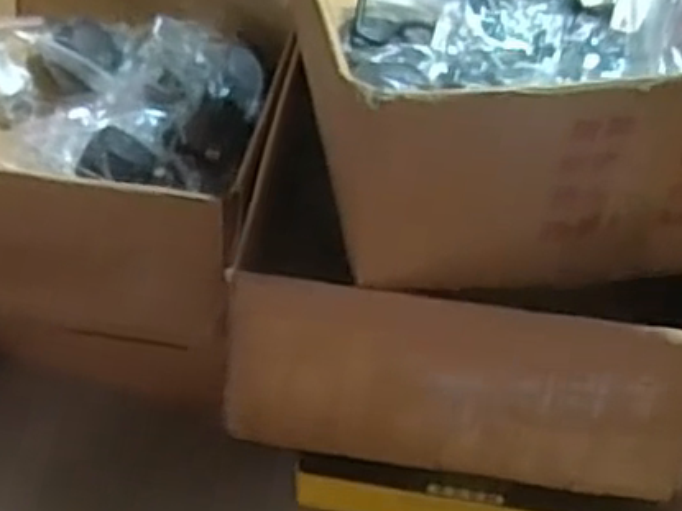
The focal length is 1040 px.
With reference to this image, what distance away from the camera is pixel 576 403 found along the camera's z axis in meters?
0.512

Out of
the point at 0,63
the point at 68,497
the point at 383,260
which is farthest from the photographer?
the point at 0,63

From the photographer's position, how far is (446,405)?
52.5cm

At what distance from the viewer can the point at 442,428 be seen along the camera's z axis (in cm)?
53.3

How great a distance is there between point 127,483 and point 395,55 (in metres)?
0.327

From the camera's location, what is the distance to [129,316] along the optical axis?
2.307 feet

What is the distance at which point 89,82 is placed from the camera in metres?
0.737

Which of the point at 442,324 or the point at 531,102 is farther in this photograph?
the point at 442,324

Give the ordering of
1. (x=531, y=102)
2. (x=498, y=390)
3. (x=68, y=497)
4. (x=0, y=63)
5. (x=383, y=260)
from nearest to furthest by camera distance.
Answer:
(x=531, y=102) < (x=383, y=260) < (x=498, y=390) < (x=68, y=497) < (x=0, y=63)

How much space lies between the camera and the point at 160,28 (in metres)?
0.769

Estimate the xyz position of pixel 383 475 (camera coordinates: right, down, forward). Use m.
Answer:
(0.027, 0.137, 0.648)

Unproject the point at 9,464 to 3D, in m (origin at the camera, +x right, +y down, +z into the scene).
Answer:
(-0.216, 0.135, 0.684)

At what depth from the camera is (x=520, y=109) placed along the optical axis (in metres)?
0.421

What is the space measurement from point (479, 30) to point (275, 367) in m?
0.225

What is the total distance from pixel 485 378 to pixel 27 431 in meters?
0.339

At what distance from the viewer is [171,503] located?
2.196 feet

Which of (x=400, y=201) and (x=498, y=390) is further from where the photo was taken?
(x=498, y=390)

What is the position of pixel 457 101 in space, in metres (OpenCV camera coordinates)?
(0.046, -0.061, 0.412)

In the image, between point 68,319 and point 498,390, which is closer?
point 498,390

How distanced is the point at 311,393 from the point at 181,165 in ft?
0.755

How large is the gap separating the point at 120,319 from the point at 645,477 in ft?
1.161

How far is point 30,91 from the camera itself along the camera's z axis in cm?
76.0

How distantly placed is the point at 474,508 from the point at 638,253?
206 millimetres
